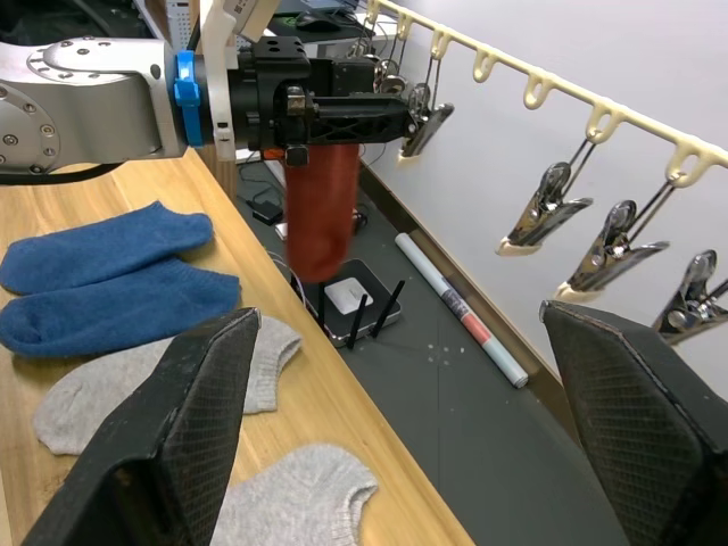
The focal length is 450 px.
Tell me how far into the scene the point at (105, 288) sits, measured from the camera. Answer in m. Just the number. 0.389
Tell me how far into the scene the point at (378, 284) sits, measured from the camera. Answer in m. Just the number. 1.250
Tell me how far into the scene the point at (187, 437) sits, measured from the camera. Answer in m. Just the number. 0.066
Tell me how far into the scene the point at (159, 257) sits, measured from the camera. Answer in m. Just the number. 0.435
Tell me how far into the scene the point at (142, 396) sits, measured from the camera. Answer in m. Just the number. 0.067
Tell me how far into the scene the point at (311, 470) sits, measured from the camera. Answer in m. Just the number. 0.315
